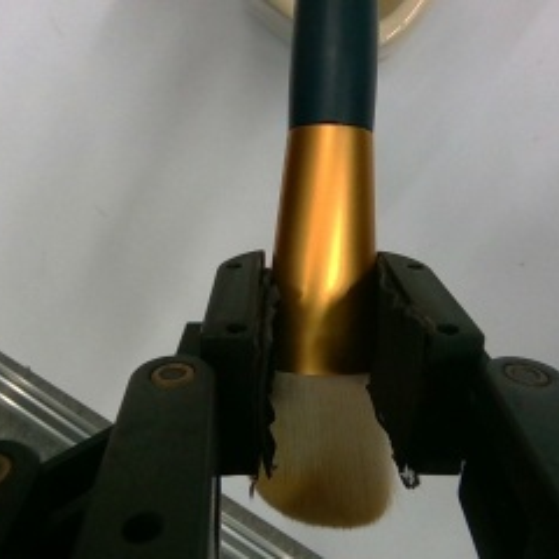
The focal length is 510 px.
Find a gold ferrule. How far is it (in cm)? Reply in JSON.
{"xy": [324, 227], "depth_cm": 9.8}
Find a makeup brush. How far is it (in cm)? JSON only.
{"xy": [329, 483], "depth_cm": 9.3}
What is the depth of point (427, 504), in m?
0.311
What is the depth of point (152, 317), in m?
0.299
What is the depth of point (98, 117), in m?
0.268
